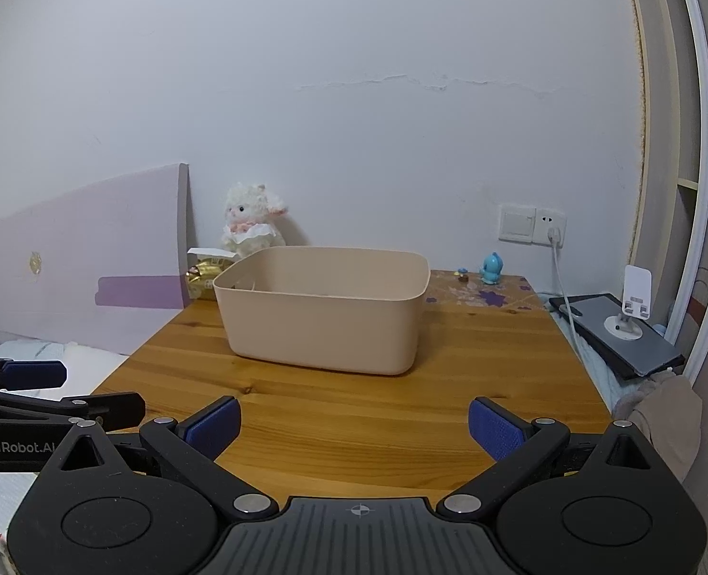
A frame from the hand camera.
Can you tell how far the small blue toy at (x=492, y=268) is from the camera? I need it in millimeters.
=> 753 millimeters.
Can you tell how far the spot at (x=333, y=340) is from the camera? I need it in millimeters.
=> 443 millimeters.
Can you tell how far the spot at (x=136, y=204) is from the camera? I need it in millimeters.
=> 835 millimeters.
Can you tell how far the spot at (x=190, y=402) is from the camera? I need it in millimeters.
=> 416 millimeters.
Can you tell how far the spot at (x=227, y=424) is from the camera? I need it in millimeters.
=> 113 millimeters.
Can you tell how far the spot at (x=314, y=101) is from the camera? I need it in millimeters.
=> 746 millimeters.
